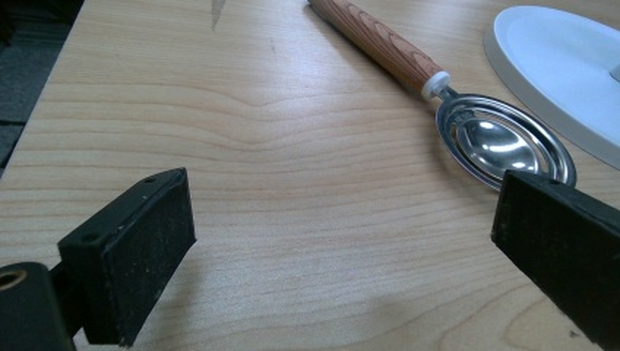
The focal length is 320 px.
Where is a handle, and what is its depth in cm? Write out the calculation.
Pixel: (407, 63)
Edge pixels: (368, 54), (389, 28)
Size in pixels = √((389 − 368)² + (54 − 28)²) = 33 px
True size ≈ 1.9 cm
Distance from the camera = focal length × true size ÷ size in pixels = 320 × 1.9 ÷ 33 = 18.4 cm
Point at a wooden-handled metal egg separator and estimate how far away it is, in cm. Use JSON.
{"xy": [496, 139], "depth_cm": 16.3}
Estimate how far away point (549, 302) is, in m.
0.125
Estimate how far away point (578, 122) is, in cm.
19.1
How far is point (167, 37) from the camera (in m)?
0.175
